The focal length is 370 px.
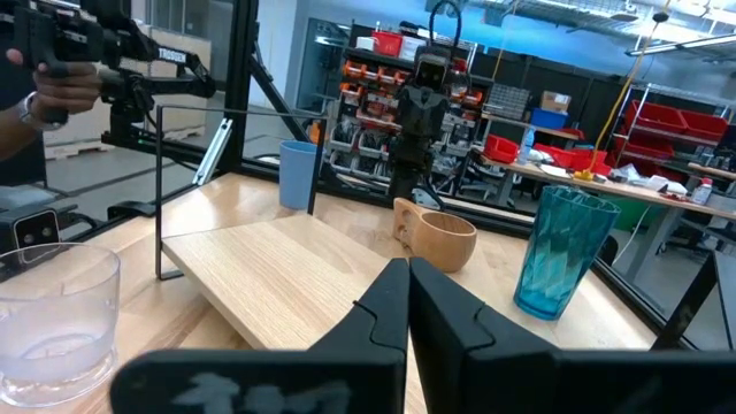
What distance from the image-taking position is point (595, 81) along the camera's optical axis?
425.0 cm

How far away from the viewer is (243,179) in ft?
2.429

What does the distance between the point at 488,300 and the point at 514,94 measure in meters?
4.112

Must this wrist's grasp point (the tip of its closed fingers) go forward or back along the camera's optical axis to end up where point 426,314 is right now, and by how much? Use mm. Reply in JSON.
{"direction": "back", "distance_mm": 29}

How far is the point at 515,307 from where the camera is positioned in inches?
19.22

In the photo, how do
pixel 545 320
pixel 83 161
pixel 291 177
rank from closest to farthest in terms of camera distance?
pixel 545 320 → pixel 291 177 → pixel 83 161

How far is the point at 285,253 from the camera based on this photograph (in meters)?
0.407

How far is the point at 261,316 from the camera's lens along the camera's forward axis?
0.302 meters

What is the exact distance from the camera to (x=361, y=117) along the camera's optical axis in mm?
2311

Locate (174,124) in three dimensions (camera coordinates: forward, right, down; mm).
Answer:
(3850, -2032, -874)

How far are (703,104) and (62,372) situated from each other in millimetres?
5732

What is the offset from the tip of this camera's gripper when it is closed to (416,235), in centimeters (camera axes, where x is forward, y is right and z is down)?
(44.0, 5.9, 2.0)

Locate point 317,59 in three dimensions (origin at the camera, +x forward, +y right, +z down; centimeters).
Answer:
(522.0, -72.5, -210.3)

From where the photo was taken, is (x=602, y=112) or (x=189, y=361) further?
(x=602, y=112)

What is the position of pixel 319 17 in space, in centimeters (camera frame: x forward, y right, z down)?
(489.0, -66.5, -252.2)

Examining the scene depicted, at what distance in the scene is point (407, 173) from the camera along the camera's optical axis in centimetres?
73.9

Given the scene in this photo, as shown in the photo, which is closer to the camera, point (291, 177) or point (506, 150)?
point (291, 177)

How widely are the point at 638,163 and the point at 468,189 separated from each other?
6.483 ft

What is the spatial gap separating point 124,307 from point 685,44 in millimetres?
5553

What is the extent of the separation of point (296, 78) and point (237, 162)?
485.5 cm

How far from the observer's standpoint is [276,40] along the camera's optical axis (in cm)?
510.0

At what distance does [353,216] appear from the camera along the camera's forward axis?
26.53 inches

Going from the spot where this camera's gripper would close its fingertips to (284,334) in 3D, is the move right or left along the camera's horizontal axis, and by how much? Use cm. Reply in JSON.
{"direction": "left", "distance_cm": 7.6}

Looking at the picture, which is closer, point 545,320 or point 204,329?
point 204,329

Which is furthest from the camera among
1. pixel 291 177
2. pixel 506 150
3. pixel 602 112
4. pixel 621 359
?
pixel 602 112

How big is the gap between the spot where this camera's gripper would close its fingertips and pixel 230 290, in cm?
26.1

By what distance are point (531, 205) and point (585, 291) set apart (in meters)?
4.017
